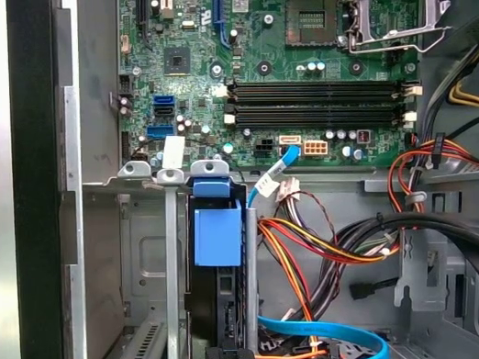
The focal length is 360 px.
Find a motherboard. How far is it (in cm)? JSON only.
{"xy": [250, 78], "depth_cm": 29.8}
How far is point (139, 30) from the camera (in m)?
0.297
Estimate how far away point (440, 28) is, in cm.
26.7
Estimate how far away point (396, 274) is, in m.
0.317
